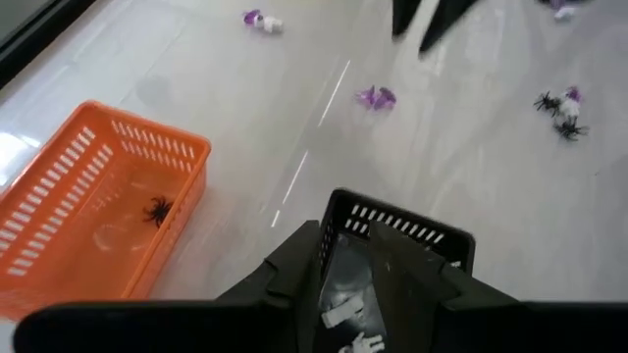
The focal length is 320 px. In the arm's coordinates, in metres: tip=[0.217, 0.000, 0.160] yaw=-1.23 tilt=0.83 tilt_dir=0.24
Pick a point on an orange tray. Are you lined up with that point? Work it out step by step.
Orange tray: at (59, 235)
Spot straight below the gripper: (307, 297)
Error right in the picture ≈ -0.200 m
Error up in the picture ≈ 0.041 m
Picture right, in the arm's axes = (cos(yaw), sin(yaw)) = (cos(-1.23), sin(-1.23)) = (0.334, -0.942)
Picture up, in the arm's axes = (-sin(yaw), cos(yaw)) = (0.942, 0.334)
Move = error right · picture right + error up · picture up = -0.200 · (0.334, -0.942) + 0.041 · (0.942, 0.334) = (-0.028, 0.202) m
Target = tip + move = (0.217, 0.000) + (-0.028, 0.202) = (0.189, 0.202) m
Length of the move = √((-0.028)² + 0.202²) = 0.204 m
Lined up (within 0.02 m)? 0.204 ≥ 0.02, so no
